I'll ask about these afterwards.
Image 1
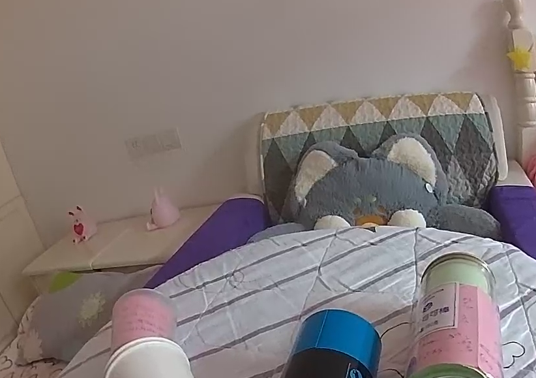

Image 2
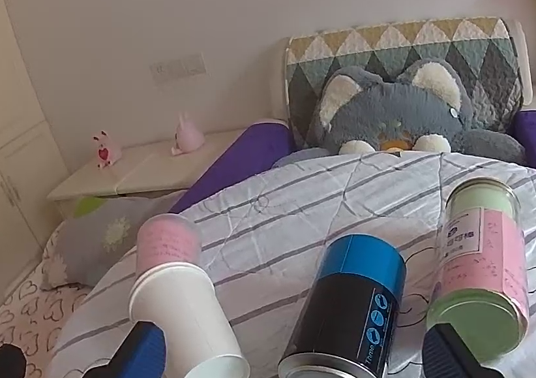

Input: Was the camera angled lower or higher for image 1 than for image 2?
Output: higher
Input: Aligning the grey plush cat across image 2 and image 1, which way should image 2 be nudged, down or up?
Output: down
